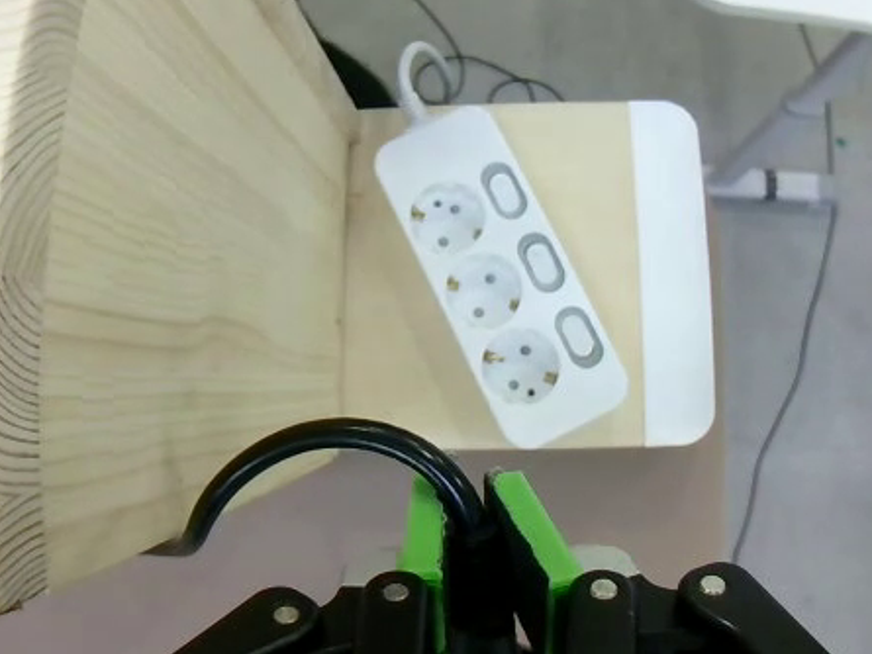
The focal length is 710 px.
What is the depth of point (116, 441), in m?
0.151
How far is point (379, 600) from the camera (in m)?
0.101
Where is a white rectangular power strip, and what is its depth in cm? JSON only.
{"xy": [543, 361], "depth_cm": 34.3}
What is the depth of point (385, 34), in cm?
135.6
